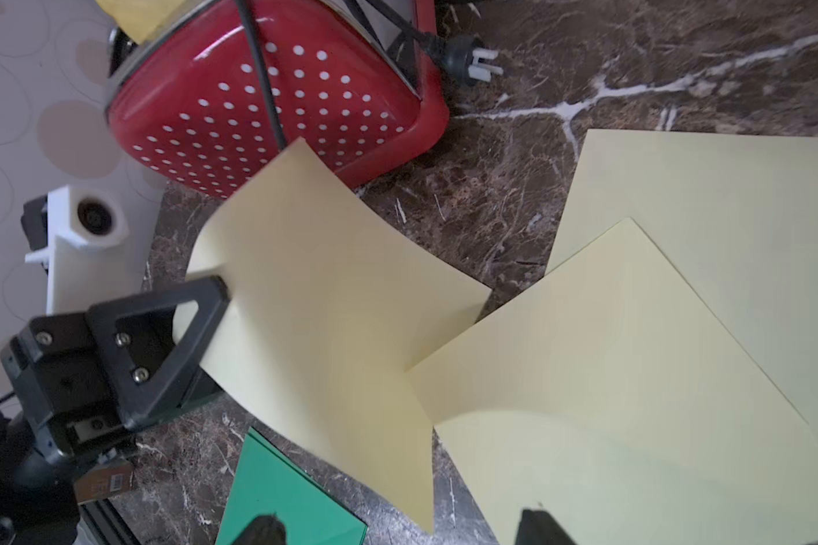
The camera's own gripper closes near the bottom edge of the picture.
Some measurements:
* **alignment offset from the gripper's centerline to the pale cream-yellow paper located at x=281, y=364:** left 6 centimeters, down 2 centimeters
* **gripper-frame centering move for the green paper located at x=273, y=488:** left 14 centimeters, down 27 centimeters
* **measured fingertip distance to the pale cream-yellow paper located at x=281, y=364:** 12 centimeters
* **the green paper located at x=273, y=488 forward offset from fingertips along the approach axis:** 24 centimeters
